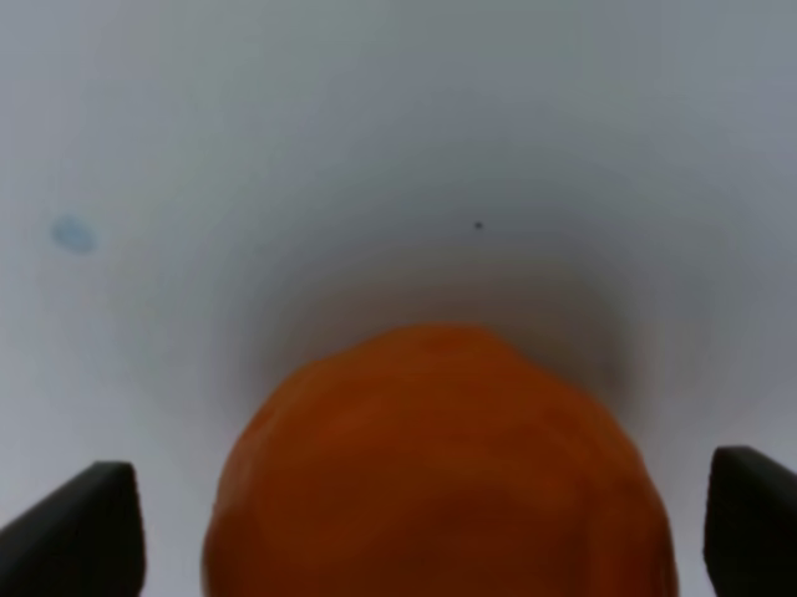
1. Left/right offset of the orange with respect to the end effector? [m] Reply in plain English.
Laterally, the orange lies away from the gripper tips by 0.002 meters to the left.
